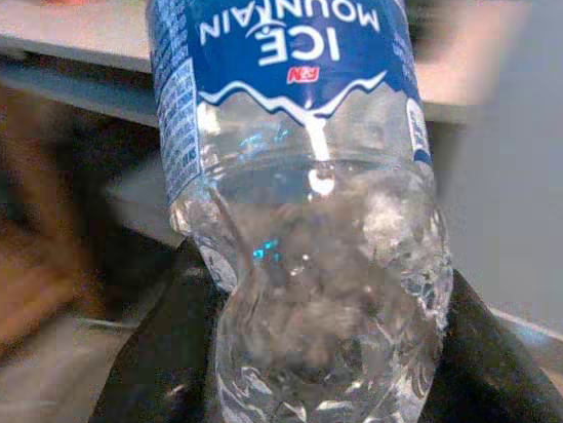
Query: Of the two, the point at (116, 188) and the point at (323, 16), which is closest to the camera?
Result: point at (323, 16)
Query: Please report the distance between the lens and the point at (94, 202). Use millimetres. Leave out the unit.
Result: 847
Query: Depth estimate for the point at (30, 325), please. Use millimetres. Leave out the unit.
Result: 890
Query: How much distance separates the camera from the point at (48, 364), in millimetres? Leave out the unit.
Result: 883
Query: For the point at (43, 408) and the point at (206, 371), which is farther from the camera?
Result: point at (43, 408)
